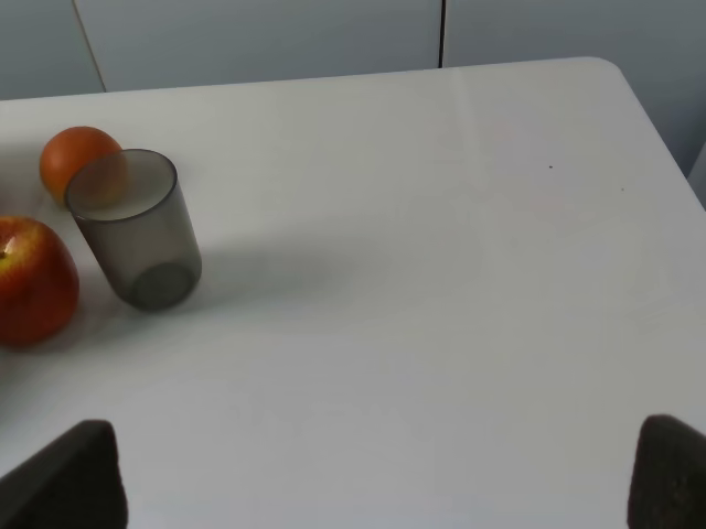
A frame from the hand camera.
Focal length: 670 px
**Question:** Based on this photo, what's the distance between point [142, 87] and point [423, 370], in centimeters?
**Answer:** 57.0 centimeters

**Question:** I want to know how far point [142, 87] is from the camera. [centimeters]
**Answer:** 82.6 centimeters

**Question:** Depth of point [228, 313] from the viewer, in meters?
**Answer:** 0.474 meters

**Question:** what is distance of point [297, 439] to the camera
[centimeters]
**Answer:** 40.5 centimeters

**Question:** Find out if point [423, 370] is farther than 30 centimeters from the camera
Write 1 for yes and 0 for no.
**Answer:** 1

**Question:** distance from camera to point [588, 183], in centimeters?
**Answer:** 56.2 centimeters

